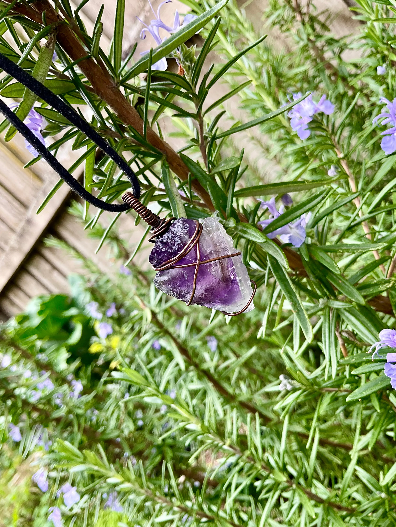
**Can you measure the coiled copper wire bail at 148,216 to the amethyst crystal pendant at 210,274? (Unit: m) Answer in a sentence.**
The distance of the coiled copper wire bail at 148,216 from the amethyst crystal pendant at 210,274 is about 0.019m.

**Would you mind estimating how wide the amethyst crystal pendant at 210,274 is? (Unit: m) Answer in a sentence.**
The width across the amethyst crystal pendant at 210,274 works out to 0.019m.

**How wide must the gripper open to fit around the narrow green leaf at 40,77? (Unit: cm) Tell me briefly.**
The narrow green leaf at 40,77 is approximately 0.4cm in width.

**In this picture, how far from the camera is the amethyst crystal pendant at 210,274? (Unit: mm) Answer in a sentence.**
From where the picture was taken, the amethyst crystal pendant at 210,274 is about 103mm away.

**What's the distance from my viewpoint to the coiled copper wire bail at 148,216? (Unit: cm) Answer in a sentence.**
From the lens, the coiled copper wire bail at 148,216 is about 10.3cm away.

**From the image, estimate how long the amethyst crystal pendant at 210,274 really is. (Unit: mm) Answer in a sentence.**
A ruler laid along the amethyst crystal pendant at 210,274 would read about 26mm.

